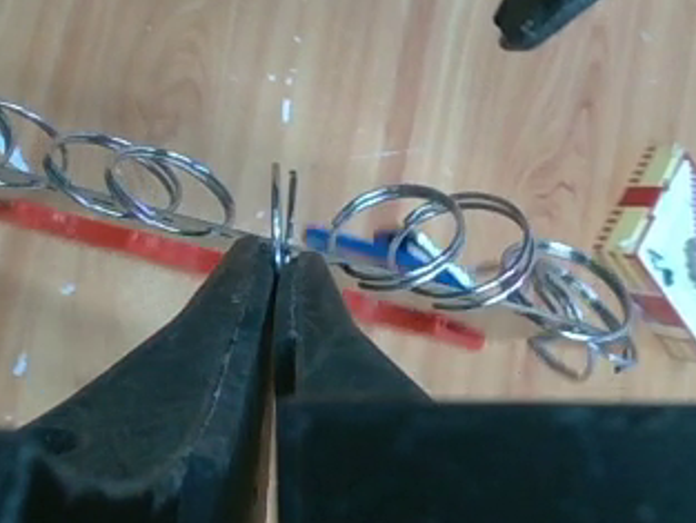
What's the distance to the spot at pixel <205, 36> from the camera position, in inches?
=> 12.5 in
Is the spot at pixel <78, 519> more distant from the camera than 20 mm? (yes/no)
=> Yes
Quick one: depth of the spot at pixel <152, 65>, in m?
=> 0.307 m
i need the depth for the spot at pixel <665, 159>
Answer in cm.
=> 46.3 cm
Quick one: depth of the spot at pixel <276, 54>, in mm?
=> 336 mm
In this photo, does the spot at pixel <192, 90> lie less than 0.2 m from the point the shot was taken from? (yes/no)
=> No
